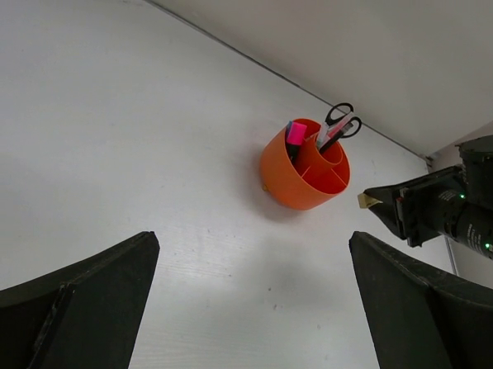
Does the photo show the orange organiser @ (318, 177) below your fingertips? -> no
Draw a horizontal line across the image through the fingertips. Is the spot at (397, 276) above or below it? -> below
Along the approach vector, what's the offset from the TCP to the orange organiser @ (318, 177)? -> 30.5 cm
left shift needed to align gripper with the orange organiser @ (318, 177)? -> no
